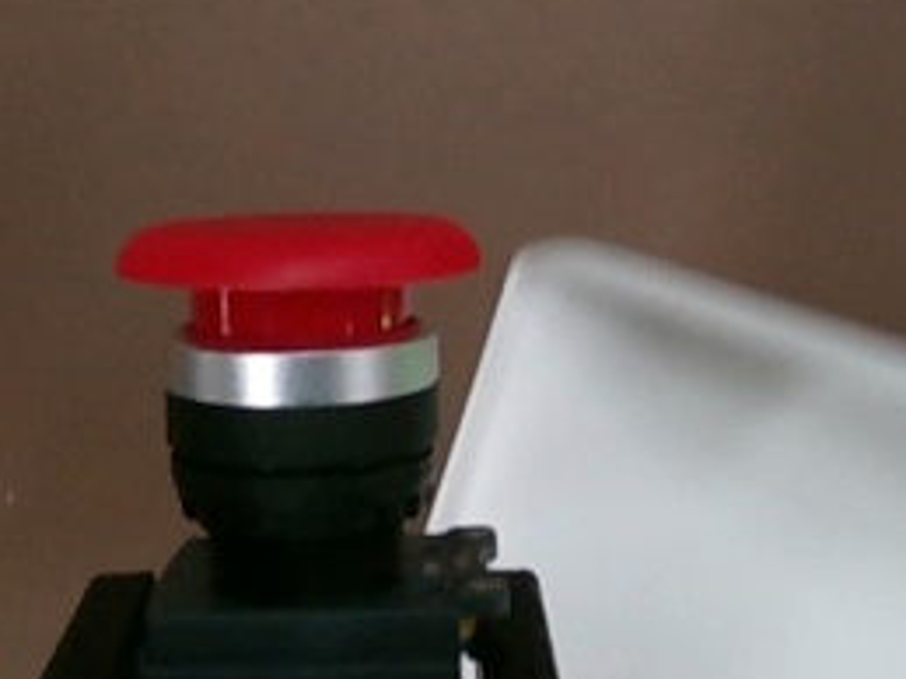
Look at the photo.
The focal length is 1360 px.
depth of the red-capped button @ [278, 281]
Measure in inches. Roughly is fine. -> 5
